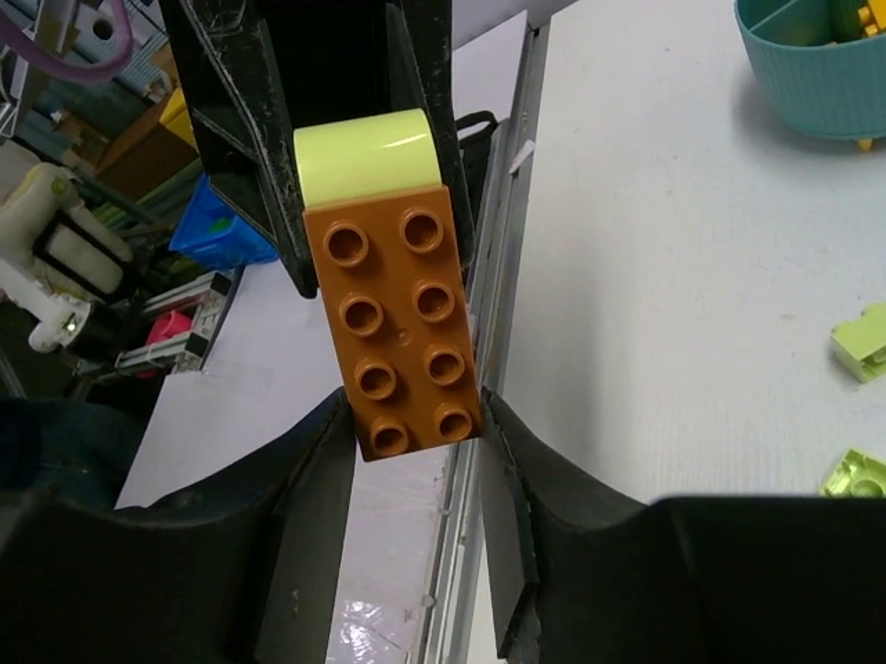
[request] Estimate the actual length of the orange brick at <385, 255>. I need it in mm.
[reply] 62 millimetres or so.
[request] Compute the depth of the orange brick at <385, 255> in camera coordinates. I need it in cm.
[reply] It's 12.2 centimetres away.
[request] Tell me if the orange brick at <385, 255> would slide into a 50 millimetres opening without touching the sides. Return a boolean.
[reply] true
